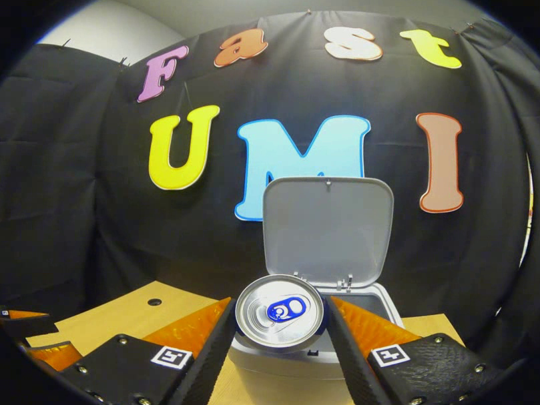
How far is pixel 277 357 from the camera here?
0.163 m

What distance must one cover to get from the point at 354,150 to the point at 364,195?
9.50 inches

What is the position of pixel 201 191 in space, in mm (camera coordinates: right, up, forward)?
(-207, 37, 615)

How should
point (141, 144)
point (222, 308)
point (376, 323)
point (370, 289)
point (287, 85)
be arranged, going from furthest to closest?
1. point (141, 144)
2. point (287, 85)
3. point (370, 289)
4. point (222, 308)
5. point (376, 323)

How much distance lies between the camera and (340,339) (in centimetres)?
9.1

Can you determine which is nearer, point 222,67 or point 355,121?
point 355,121

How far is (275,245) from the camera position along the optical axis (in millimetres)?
324

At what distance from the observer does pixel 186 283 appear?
0.709 meters

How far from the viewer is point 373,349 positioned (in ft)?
0.221

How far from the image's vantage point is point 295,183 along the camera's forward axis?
290 millimetres

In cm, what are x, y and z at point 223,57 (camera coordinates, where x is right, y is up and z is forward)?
(-18.4, 62.2, 60.7)

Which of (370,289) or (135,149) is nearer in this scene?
(370,289)

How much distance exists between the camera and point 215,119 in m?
0.594

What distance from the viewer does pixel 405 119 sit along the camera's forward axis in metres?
0.425

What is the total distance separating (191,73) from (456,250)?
113.6 cm

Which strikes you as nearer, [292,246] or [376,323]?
[376,323]

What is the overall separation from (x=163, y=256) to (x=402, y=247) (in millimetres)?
791

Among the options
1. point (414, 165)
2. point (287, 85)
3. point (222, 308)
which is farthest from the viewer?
point (287, 85)

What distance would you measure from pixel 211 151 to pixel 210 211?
199mm

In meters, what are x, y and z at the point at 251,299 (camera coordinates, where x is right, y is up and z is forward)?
(-0.013, -0.075, 0.130)

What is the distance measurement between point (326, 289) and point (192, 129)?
626 mm

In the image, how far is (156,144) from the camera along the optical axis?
66.6 cm

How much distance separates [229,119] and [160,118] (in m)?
0.321
